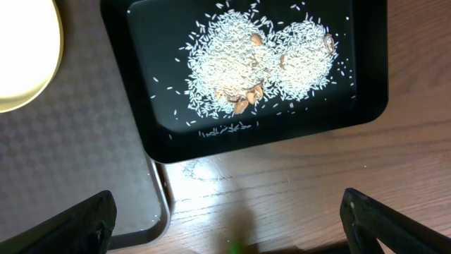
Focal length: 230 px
Give me the side offset to the black tray at pixel (149, 25), measured from the fingertips. Use a full sentence.
Centering the tool tip on the black tray at pixel (149, 25) calls for a sideways translation of 8.3 centimetres to the left.
Where is the yellow plate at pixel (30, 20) left-right relative to the gripper fingers, and how far? Use a full sentence.
For the fingers to line up with the yellow plate, the hand should shift 20.7 centimetres to the left.
what is distance of the black tray at pixel (149, 25) to the camera
Use a full sentence.
The distance between the lens and the black tray at pixel (149, 25) is 25.2 centimetres.
